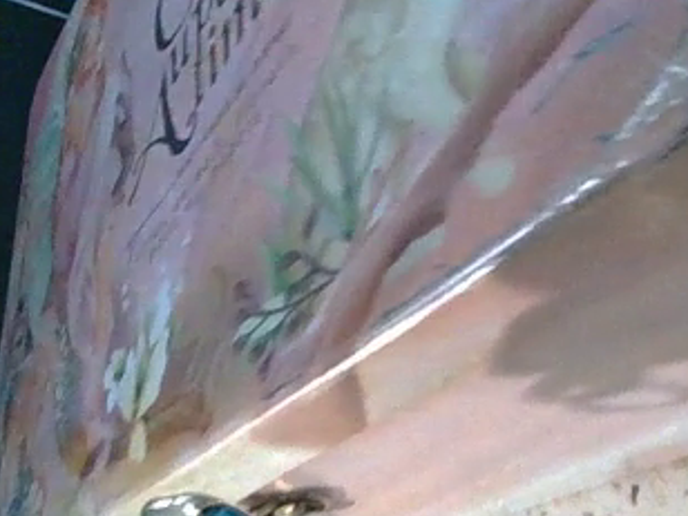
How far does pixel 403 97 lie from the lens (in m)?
0.103

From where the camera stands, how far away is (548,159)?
0.080 metres

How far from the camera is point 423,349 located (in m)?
0.099

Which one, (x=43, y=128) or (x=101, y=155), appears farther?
(x=43, y=128)

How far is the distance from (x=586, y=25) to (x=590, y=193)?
0.63 inches

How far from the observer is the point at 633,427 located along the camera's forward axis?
13.5 centimetres

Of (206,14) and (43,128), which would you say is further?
(43,128)

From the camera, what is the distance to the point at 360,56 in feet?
0.377

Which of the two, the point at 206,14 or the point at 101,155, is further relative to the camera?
the point at 101,155

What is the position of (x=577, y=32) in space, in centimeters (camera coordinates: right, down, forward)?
(2.1, -2.0, 8.1)

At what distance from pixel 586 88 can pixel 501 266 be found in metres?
0.018

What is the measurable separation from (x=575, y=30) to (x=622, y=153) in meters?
0.015

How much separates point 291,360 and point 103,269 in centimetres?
9.6

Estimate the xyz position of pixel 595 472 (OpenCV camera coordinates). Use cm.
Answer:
(4.7, 4.0, 16.2)

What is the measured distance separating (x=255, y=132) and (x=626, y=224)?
73mm

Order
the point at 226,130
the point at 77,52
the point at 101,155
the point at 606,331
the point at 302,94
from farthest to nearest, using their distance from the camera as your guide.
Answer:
the point at 77,52 → the point at 101,155 → the point at 226,130 → the point at 302,94 → the point at 606,331

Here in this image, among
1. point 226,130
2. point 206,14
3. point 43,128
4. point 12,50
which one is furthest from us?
point 12,50

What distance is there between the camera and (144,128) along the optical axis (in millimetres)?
190

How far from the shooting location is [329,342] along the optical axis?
0.345 feet

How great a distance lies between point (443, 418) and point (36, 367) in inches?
5.60

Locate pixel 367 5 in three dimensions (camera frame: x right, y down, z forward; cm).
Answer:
(0.3, -3.3, 11.6)

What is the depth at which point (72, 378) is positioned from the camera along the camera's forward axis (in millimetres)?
198

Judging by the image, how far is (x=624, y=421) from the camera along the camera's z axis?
132mm
